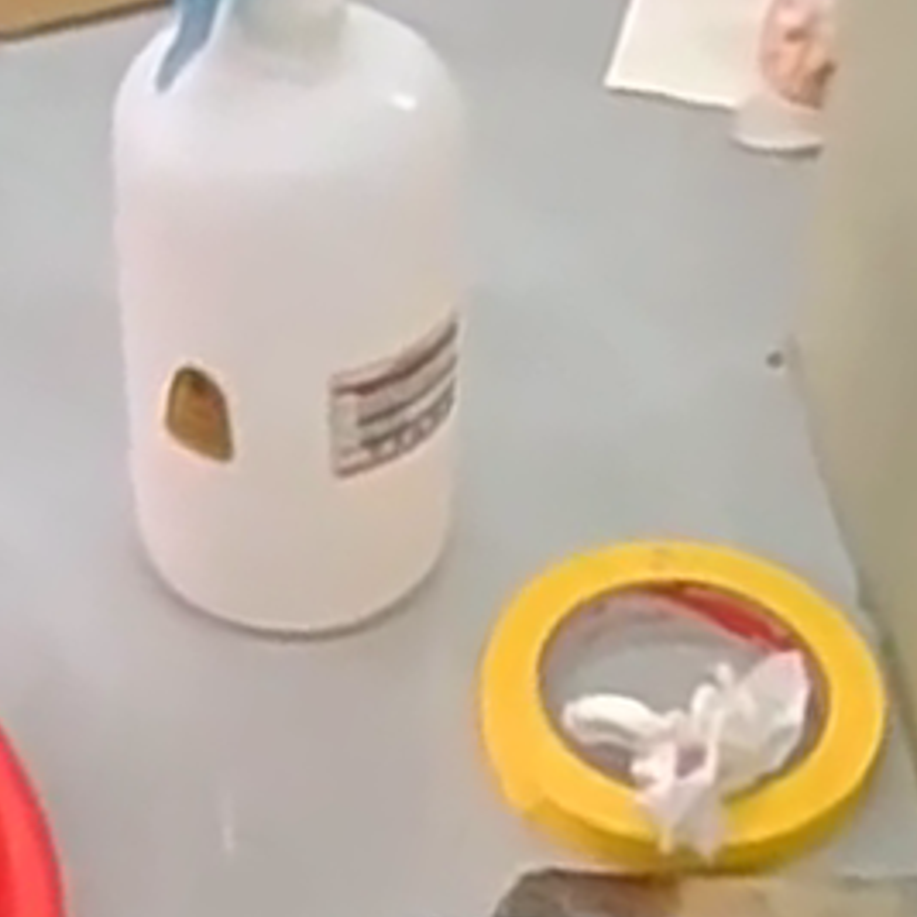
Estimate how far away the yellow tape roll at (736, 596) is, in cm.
66.8
